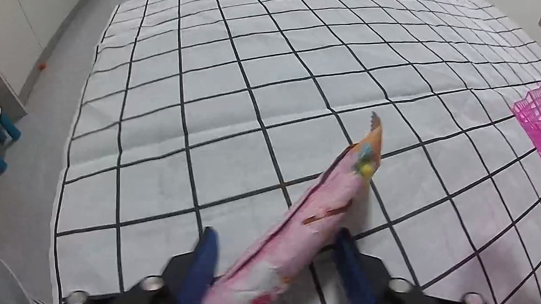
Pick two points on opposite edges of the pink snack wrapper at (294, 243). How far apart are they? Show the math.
Real size: about 1.7 cm
Opposite edges: (275, 225), (311, 259)
Size in pixels = sqrt((311 - 275)^2 + (259 - 225)^2) = 50 px
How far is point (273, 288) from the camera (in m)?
0.081
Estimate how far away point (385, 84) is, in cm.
18.7
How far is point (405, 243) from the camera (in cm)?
12.4
